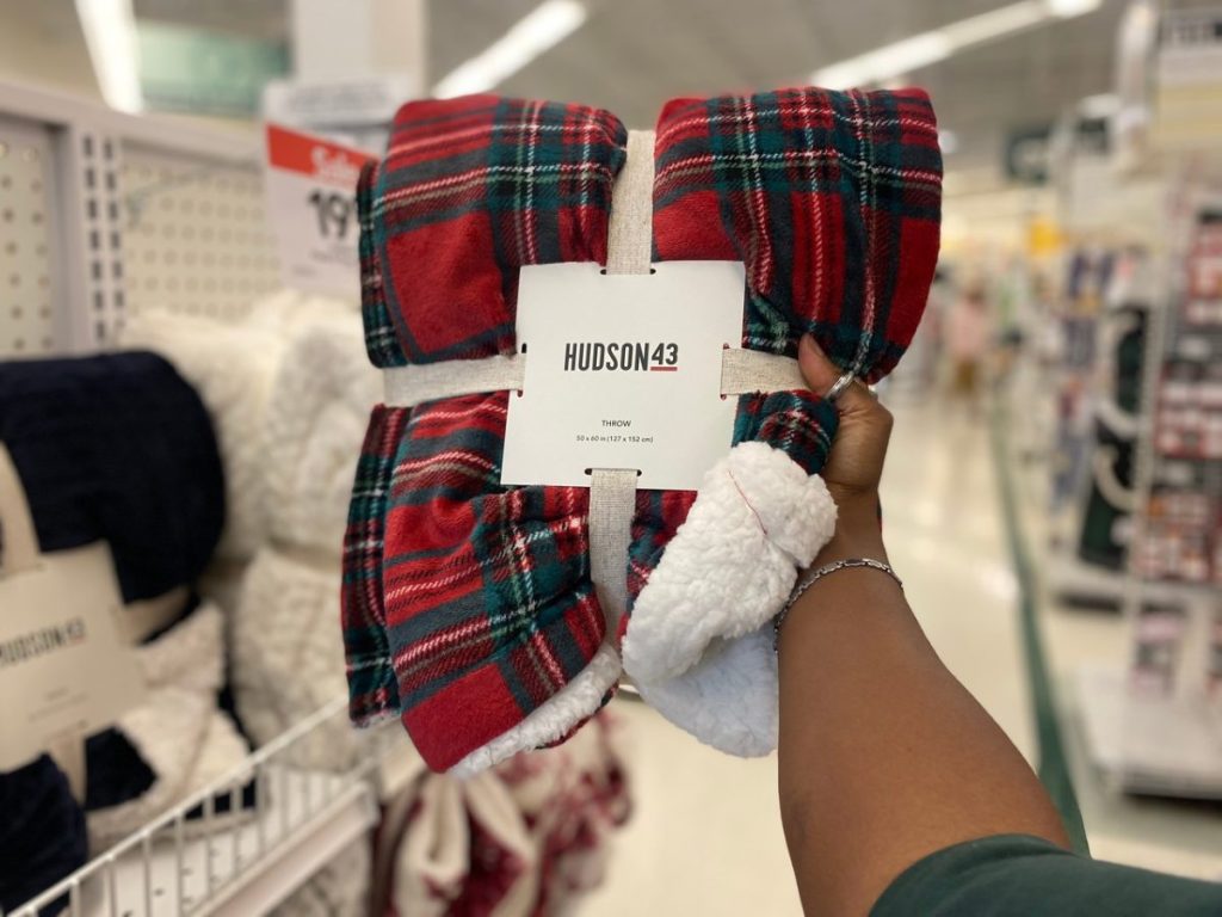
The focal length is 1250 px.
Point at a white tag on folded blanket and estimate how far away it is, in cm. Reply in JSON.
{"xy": [623, 371], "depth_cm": 62.6}
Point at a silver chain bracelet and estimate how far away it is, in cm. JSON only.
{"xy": [819, 576], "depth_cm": 59.5}
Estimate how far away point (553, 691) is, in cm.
60.4
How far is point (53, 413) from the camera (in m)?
0.83
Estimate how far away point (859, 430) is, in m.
0.61
